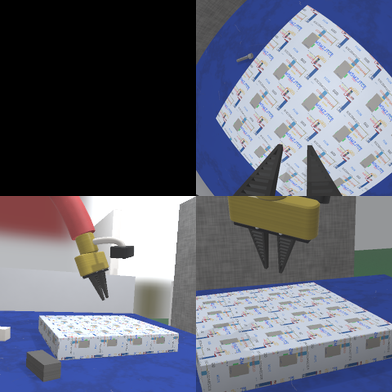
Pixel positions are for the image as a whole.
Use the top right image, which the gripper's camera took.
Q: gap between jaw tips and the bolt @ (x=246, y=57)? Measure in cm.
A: 18.5 cm.
